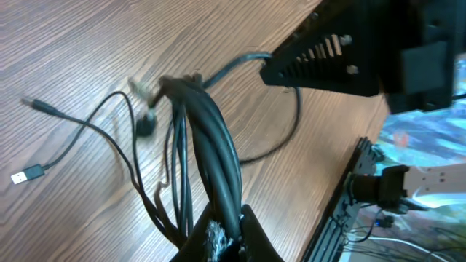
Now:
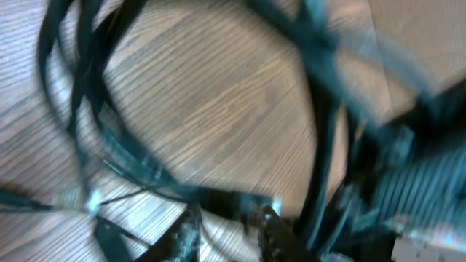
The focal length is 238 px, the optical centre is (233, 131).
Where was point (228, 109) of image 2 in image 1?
[230, 95]
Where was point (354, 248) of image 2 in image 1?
[371, 190]
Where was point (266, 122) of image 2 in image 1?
[267, 99]
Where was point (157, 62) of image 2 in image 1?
[167, 71]
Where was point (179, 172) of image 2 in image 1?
hidden
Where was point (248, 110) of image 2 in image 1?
[248, 92]
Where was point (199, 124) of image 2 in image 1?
hidden
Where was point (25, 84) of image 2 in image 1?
[87, 105]
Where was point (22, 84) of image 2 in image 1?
[85, 105]
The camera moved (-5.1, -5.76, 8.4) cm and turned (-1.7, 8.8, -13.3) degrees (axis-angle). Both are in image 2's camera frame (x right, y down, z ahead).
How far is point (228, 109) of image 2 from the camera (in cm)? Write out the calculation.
Same point in image 1: (230, 95)
Lens distortion: small
Without the rotation = (230, 95) rotated by (1.7, -8.8, 13.3) degrees = (203, 83)
Shift in y = 83 − 109 = -26 px
Pixels from centre = 83 − 131 = -48 px
Depth = (focal length × move down − pixels from centre × move ahead) ÷ shift = (238 × (-5.76) − (-48) × 8.4) ÷ (-26) = (-1370.88 − (-403.2)) ÷ (-26) = -967.68 ÷ (-26) = 37.2 cm
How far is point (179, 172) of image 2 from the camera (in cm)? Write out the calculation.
Same point in image 1: hidden, so can't triangulate
Depth by eye ≈ 32.3 cm
